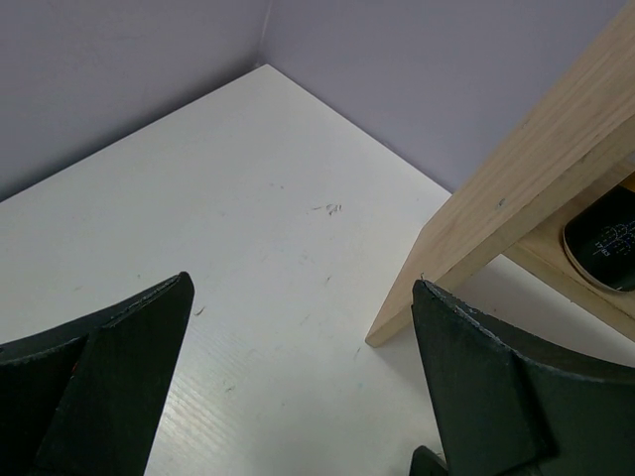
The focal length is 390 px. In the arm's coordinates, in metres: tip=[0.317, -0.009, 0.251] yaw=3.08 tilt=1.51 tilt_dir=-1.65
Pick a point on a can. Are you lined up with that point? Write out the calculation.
Can: pixel (598, 238)
Spot straight below the gripper: (217, 414)
Error right in the image ~ 0.181 m
Error up in the image ~ 0.064 m
Image right, in the arm's axes = (cos(yaw), sin(yaw)) = (cos(3.08), sin(3.08)) = (-0.998, 0.062)
Image up, in the arm's axes = (-sin(yaw), cos(yaw)) = (-0.062, -0.998)
Move = error right * image right + error up * image up = 0.181 * (-0.998, 0.062) + 0.064 * (-0.062, -0.998) = (-0.185, -0.053) m
New position = tip + move = (0.317, -0.009) + (-0.185, -0.053) = (0.132, -0.062) m
Length of the move = sqrt((-0.185)**2 + (-0.053)**2) = 0.192 m
Lined up (within 0.02 m)? 0.192 >= 0.02, so no
